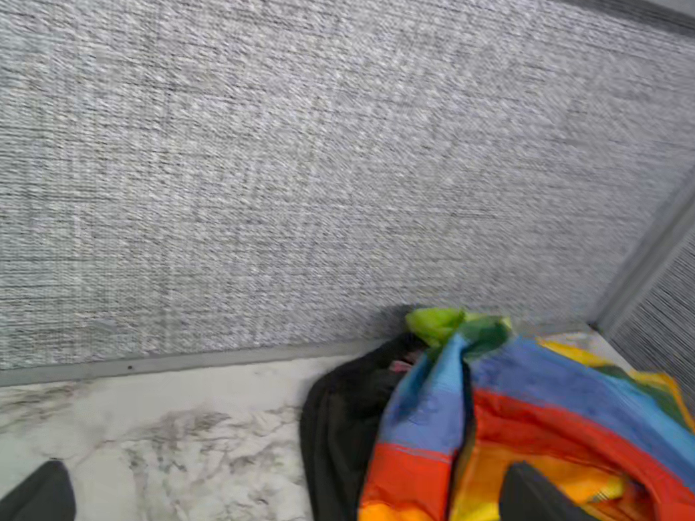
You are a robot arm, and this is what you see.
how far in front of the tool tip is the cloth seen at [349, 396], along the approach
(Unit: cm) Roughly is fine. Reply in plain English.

Along the gripper's pointing direction, the cloth seen at [349, 396] lies ahead of the fingertips by 31 cm.

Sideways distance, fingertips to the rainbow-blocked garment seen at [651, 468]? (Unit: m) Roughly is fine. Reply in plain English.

The lateral move that lines the hand up with the rainbow-blocked garment seen at [651, 468] is 0.29 m right.

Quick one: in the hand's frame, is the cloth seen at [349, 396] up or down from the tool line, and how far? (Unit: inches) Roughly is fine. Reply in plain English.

The gripper's vertical error to the cloth seen at [349, 396], expressed in its own frame, is 12 in down.

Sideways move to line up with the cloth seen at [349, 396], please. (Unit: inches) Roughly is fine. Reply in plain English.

The side offset from the fingertips to the cloth seen at [349, 396] works out to 3 in right.

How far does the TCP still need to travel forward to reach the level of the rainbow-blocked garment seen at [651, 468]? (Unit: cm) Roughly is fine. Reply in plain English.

Counting only the direction the gripper points, the rainbow-blocked garment seen at [651, 468] is ahead of the jaw tips by 17 cm.

